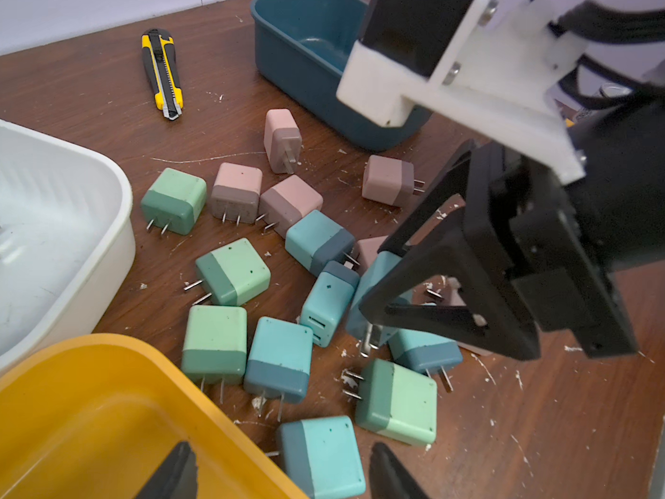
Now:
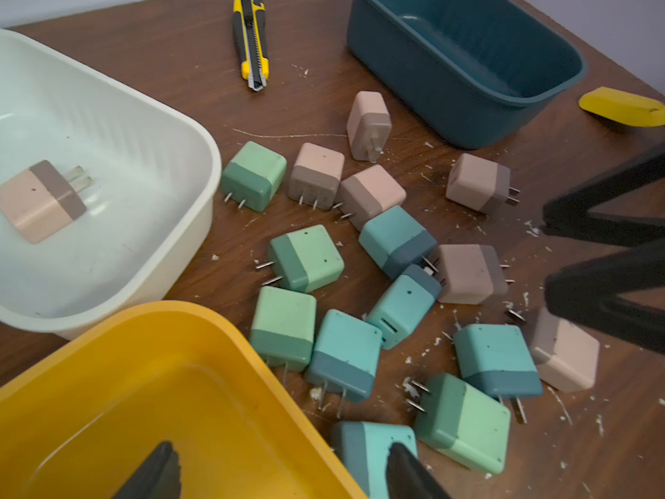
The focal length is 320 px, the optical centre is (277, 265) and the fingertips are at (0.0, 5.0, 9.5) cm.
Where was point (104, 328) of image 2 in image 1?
[13, 376]
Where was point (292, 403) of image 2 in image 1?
[227, 420]
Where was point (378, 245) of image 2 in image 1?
[302, 249]
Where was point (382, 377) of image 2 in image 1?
[320, 374]
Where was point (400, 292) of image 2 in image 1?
[321, 288]
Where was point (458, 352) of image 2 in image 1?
[386, 337]
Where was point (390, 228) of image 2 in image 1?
[309, 231]
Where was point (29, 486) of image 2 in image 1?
out of view
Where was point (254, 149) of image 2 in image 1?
[172, 175]
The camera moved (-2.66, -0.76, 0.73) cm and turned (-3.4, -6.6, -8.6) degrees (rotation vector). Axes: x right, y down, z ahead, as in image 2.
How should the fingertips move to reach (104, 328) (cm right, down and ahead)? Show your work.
Match in image 1: (13, 376)
Lens distortion: small
Corrected for the turn = (13, 376) rotated by (3.4, 6.6, 8.6) degrees = (62, 313)
Parallax in x = 62 - 104 = -42 px
Pixels from centre = 62 - 277 = -215 px
Depth = (focal length * move right - pixels from centre * move ahead) / parallax = (320 * (-2.66) - (-215) * 0.73) / (-42) = (-851.2 - (-156.95)) / (-42) = -694.25 / (-42) = 16.5 cm
Right of the camera ≈ -8.9 cm
Down from the camera ≈ 3.0 cm
From the fingertips = (right, down, depth) - fingertips = (-8.9, 3.0, 16.5) - (0.0, 5.0, 9.5) = (-8.9, -2.0, 7.0) cm
Between the fingers? no
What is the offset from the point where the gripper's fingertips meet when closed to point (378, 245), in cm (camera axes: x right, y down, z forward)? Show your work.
Match in image 1: (302, 249)
Lens distortion: small
Corrected for the turn = (302, 249) rotated by (3.4, 6.6, 8.6) degrees = (343, 236)
Parallax in x = 343 - 378 = -35 px
Pixels from centre = 343 - 277 = 66 px
Depth = (focal length * move right - pixels from centre * move ahead) / parallax = (320 * (-2.66) - 66 * 0.73) / (-35) = (-851.2 - 48.18) / (-35) = -899.38 / (-35) = 25.7 cm
Right of the camera = (x - centre x) * depth / focal length = (378 - 277) * 25.7 / 320 = 8.1 cm
Down from the camera = (y - centre y) * depth / focal length = (245 - 265) * 25.7 / 320 = -1.6 cm
From the fingertips = (right, down, depth) - fingertips = (8.1, -1.6, 25.7) - (0.0, 5.0, 9.5) = (8.1, -6.6, 16.2) cm
Between the fingers? no
